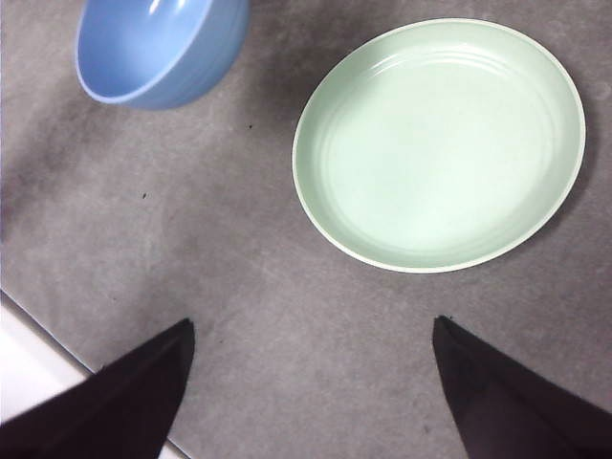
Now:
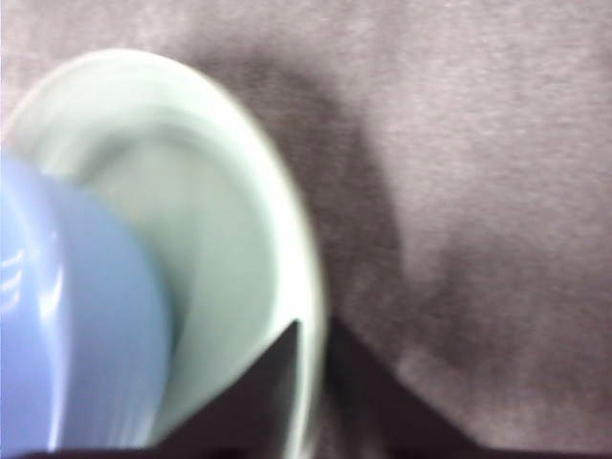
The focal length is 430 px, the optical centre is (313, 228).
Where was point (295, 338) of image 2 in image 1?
on the gripper
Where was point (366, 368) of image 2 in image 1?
on the gripper
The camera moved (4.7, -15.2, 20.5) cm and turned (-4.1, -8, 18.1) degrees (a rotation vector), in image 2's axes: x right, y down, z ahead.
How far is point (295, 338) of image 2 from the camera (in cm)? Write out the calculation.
Same point in image 1: it moves with the camera, so can't triangulate
Estimated depth ≈ 10.7 cm
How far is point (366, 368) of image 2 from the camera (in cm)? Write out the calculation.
Same point in image 1: it moves with the camera, so can't triangulate
Estimated depth ≈ 9.1 cm
